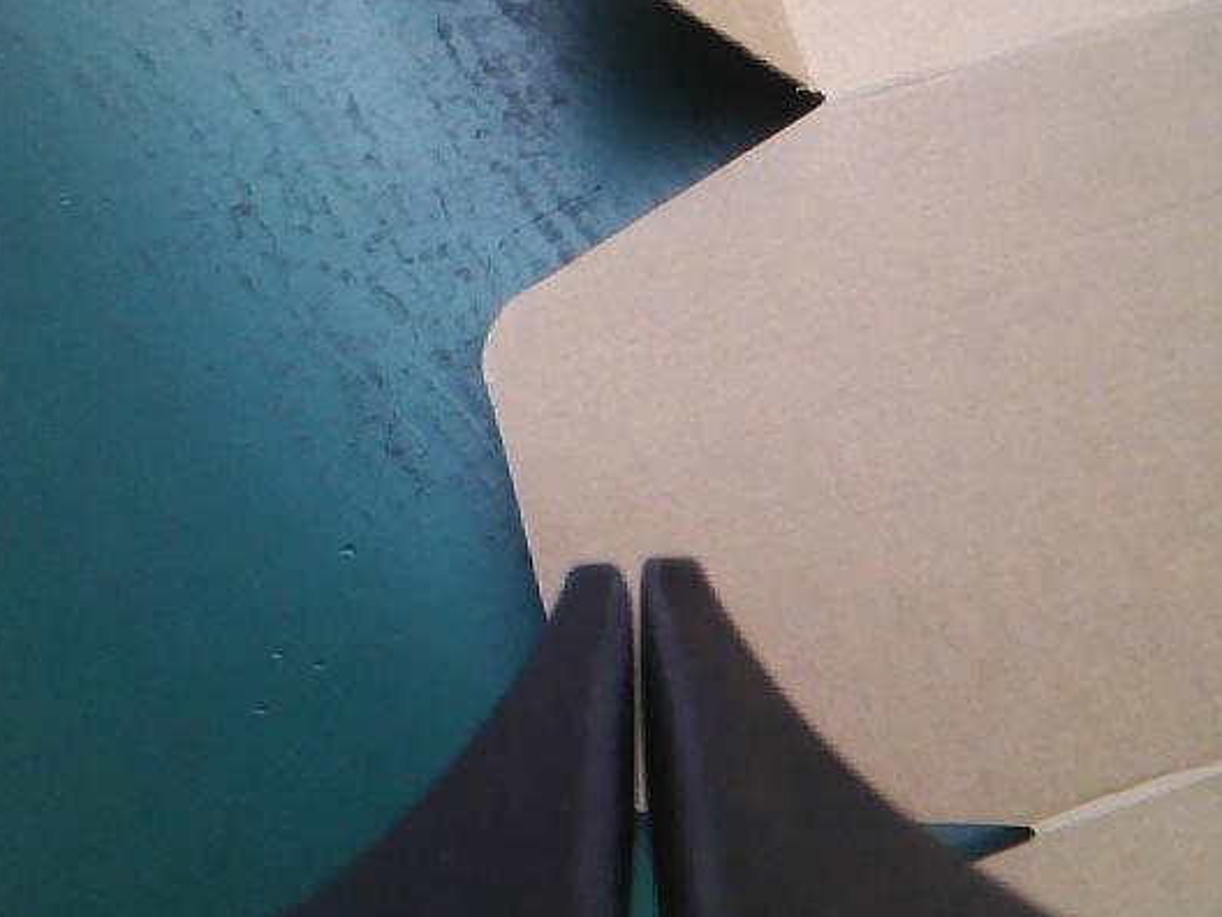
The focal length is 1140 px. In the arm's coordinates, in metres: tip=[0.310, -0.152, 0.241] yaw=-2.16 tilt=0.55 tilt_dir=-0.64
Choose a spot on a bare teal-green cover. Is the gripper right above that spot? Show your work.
Bare teal-green cover: pixel (172, 427)
Spot straight below the gripper: (618, 598)
Gap right in the image ≈ -0.110 m
Gap up in the image ≈ 0.046 m
Image right, in the arm's axes = (cos(yaw), sin(yaw)) = (cos(-2.16), sin(-2.16)) = (-0.556, -0.831)
Image up, in the arm's axes = (-sin(yaw), cos(yaw)) = (0.831, -0.556)
Move = gap right × image right + gap up × image up = -0.110 × (-0.556, -0.831) + 0.046 × (0.831, -0.556) = (0.099, 0.066) m
New position = tip + move = (0.310, -0.152) + (0.099, 0.066) = (0.409, -0.086) m
Distance to move = √(0.099² + 0.066²) = 0.119 m
Lined up (within 0.02 m)? 0.119 ≥ 0.02, so no
